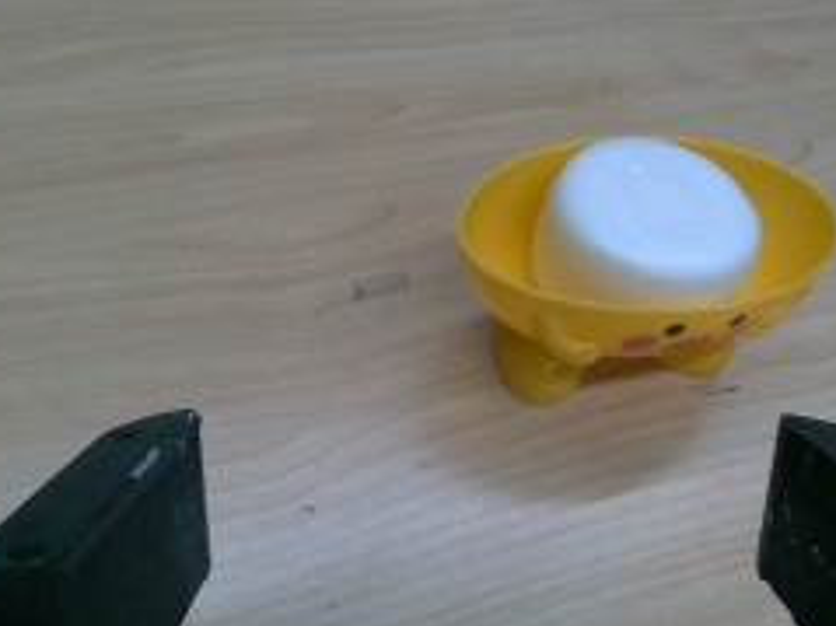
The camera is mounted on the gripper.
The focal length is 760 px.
Prompt: For a 30 mm opening, is the white soap narrow enough? Answer yes or no.
Response: No

Prompt: What's the distance from my viewpoint to the small yellow bowl? I need it in millimetres. Roughly is fine. Reply in plain English.
Response: 236 mm from the camera.

Prompt: How far away does the white soap sit from the point where this was shot? I need it in millimetres. Roughly is fine. Reply in plain English.
Response: The camera is 219 mm from the white soap.

Prompt: The white soap at pixel (641, 215) to the small yellow bowl at pixel (792, 274), how far? I need it in millimetres. Roughly is fine. Reply in plain English.
Response: It's about 56 mm.

